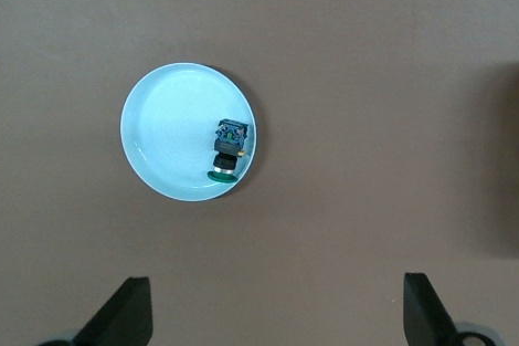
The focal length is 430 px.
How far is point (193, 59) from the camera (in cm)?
56.4
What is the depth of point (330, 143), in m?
0.560
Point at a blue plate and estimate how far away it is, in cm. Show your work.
Pixel: (159, 139)
Edges: (188, 63), (188, 201)
Span in the image = 201 − 63 = 138 px
True span ≈ 18.4 cm
Distance = focal length × true span ÷ span in the image = 430 × 18.4 ÷ 138 = 57.3 cm
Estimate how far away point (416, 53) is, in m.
0.531
